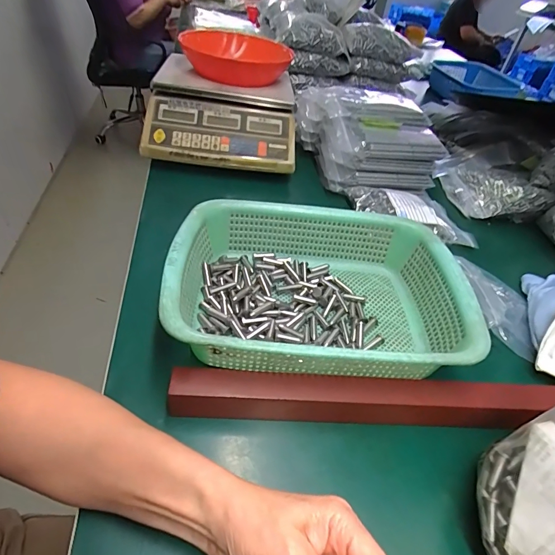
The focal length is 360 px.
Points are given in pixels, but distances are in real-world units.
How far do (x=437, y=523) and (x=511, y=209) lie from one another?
0.528 meters

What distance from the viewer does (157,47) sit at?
58.59 inches

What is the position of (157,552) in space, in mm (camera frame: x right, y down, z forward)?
(-80, 184, 240)

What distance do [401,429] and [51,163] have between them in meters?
1.867

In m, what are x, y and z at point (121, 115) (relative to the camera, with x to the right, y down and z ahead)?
(-0.888, -0.923, 2.050)

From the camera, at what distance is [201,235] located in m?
0.411

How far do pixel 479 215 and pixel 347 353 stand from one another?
1.555 feet

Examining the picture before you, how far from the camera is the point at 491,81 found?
1.175 metres

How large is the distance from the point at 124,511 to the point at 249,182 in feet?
1.698

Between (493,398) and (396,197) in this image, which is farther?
(396,197)

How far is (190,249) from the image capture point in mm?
372

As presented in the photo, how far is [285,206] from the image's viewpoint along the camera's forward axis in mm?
443

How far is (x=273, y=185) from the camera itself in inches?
25.65

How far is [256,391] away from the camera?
11.73 inches

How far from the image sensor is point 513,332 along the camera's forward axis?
0.432m

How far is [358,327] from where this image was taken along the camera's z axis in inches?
15.49

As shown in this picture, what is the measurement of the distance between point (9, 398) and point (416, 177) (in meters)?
0.629

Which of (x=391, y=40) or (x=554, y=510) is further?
(x=391, y=40)

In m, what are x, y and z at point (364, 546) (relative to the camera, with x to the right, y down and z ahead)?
(0.046, 0.142, 0.189)

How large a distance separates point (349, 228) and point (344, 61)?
0.628m

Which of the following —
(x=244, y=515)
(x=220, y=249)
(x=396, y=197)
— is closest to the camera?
(x=244, y=515)

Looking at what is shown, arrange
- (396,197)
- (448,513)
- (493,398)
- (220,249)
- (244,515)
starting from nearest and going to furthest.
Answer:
(244,515) → (448,513) → (493,398) → (220,249) → (396,197)

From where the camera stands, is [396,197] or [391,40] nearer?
[396,197]
